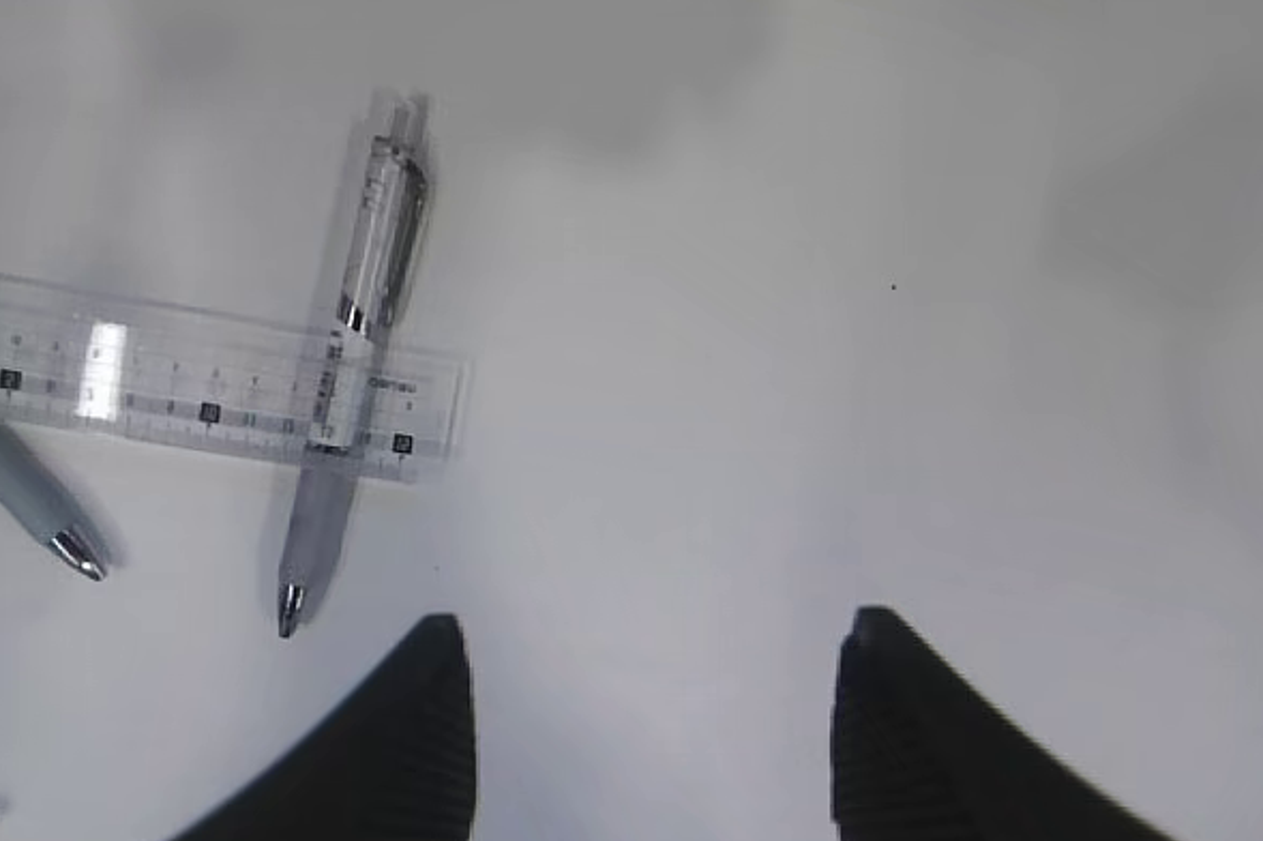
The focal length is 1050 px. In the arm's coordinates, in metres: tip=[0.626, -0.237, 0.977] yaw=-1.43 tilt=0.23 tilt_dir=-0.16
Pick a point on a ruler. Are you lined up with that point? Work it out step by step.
Ruler: at (63, 355)
Going straight down, the gripper lands at: (593, 376)
Error right in the image ≈ -0.138 m
Error up in the image ≈ 0.008 m
Image right, in the arm's axes = (cos(yaw), sin(yaw)) = (cos(-1.43), sin(-1.43)) = (0.140, -0.990)
Image up, in the arm's axes = (-sin(yaw), cos(yaw)) = (0.990, 0.140)
Move = error right × image right + error up × image up = -0.138 × (0.140, -0.990) + 0.008 × (0.990, 0.140) = (-0.011, 0.138) m
New position = tip + move = (0.626, -0.237) + (-0.011, 0.138) = (0.615, -0.099) m
Length of the move = √((-0.011)² + 0.138²) = 0.138 m
Lined up (within 0.02 m)? 0.138 ≥ 0.02, so no
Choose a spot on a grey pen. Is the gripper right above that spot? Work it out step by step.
Grey pen: at (5, 466)
Going straight down, the gripper lands at: (593, 376)
Error right in the image ≈ -0.154 m
Error up in the image ≈ -0.021 m
Image right, in the arm's axes = (cos(yaw), sin(yaw)) = (cos(-1.43), sin(-1.43)) = (0.140, -0.990)
Image up, in the arm's axes = (-sin(yaw), cos(yaw)) = (0.990, 0.140)
Move = error right × image right + error up × image up = -0.154 × (0.140, -0.990) + (-0.021) × (0.990, 0.140) = (-0.042, 0.150) m
New position = tip + move = (0.626, -0.237) + (-0.042, 0.150) = (0.584, -0.087) m
Length of the move = √((-0.042)² + 0.150²) = 0.156 m
Lined up (within 0.02 m)? 0.156 ≥ 0.02, so no
